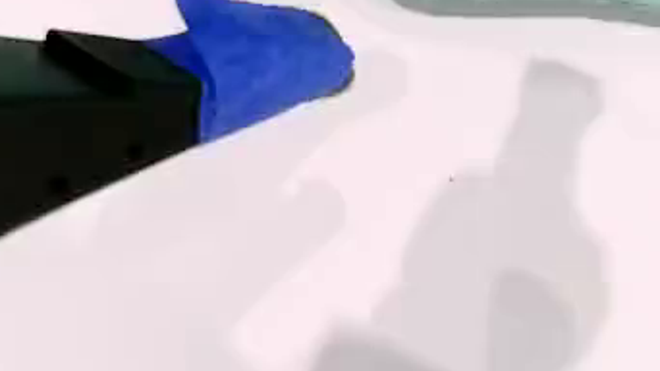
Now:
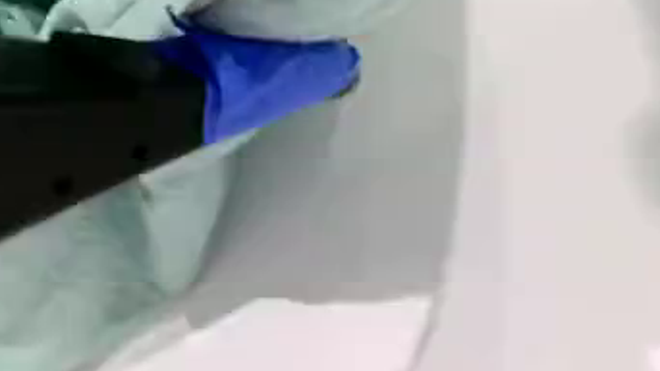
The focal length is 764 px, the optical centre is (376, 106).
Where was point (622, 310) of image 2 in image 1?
out of view
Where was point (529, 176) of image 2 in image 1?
out of view
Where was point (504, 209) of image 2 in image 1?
out of view
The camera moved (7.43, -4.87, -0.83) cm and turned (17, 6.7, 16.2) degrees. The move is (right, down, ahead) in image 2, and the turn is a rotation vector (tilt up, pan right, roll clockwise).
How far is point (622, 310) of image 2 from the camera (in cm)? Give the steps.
In image 1: out of view, so can't triangulate
Depth ≈ 12.3 cm
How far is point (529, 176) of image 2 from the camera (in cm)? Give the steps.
In image 1: out of view, so can't triangulate
Depth ≈ 13.9 cm
